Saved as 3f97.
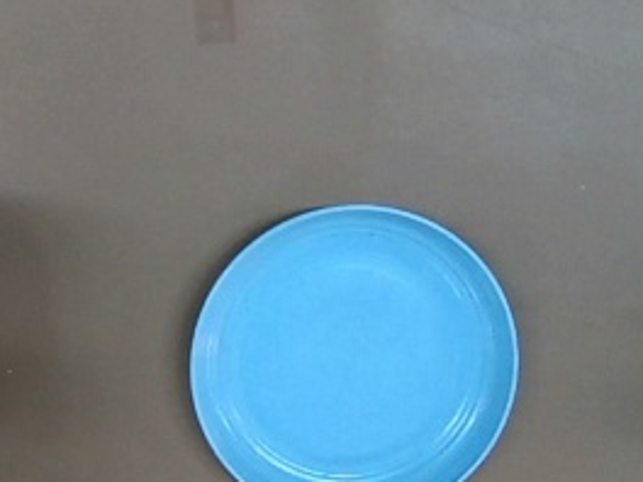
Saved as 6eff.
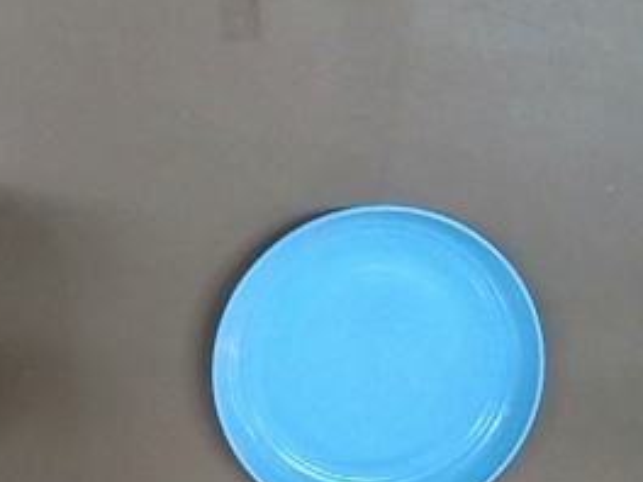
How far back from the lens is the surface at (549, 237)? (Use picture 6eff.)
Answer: Its depth is about 59.7cm.
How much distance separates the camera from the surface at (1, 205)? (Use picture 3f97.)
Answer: Estimated at 55.3cm.
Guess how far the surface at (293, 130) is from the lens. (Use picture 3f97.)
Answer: Looks like 57.3cm.
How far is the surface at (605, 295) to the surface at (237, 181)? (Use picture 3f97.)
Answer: My estimate is 24.2cm.
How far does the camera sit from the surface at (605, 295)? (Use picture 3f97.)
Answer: The camera is 61.7cm from the surface at (605, 295).
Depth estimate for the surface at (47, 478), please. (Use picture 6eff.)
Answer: The surface at (47, 478) sits about 57.2cm away.
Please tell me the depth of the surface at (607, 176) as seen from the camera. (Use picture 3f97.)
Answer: It's roughly 60.6cm from the lens.
